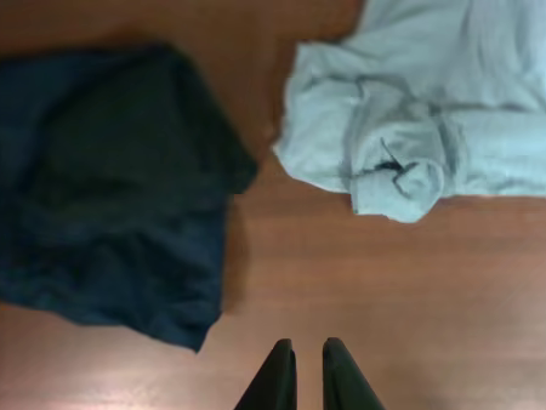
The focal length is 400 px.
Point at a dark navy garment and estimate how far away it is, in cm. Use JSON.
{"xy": [126, 272], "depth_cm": 40.8}
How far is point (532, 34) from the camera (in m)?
0.42
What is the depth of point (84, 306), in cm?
40.4
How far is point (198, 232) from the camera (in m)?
0.41
